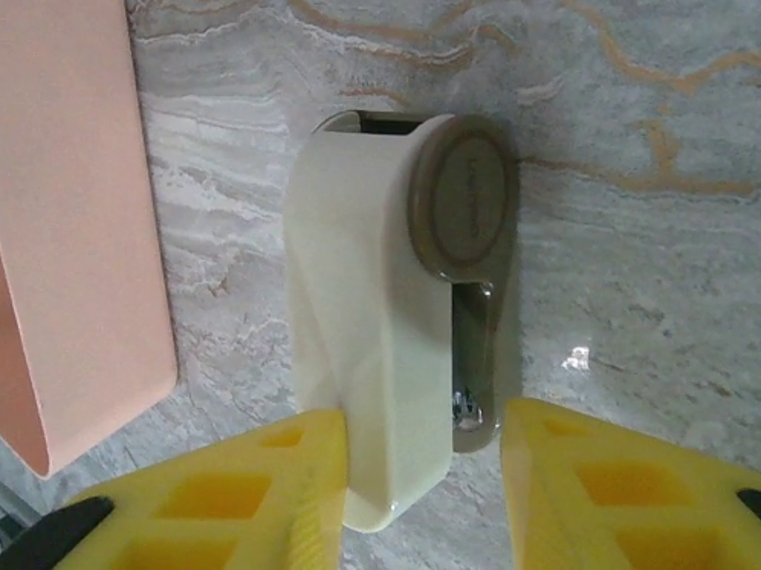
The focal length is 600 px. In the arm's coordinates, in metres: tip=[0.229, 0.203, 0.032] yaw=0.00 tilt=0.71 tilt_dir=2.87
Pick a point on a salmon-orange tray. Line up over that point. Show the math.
Salmon-orange tray: at (35, 144)
Where the gripper would land: (425, 429)
Error right in the image: about -0.118 m
Error up in the image: about 0.036 m
Image right, in the arm's axes = (cos(yaw), sin(yaw)) = (cos(0.00), sin(0.00)) = (1.000, 0.000)
Image up, in the arm's axes = (-sin(yaw), cos(yaw)) = (0.000, 1.000)
Move = error right * image right + error up * image up = -0.118 * (1.000, 0.000) + 0.036 * (0.000, 1.000) = (-0.118, 0.036) m
Target = tip + move = (0.229, 0.203) + (-0.118, 0.036) = (0.111, 0.239) m
Distance to move = sqrt((-0.118)^2 + 0.036^2) = 0.123 m
Lined up before moving (within 0.02 m)? 0.123 >= 0.02, so no
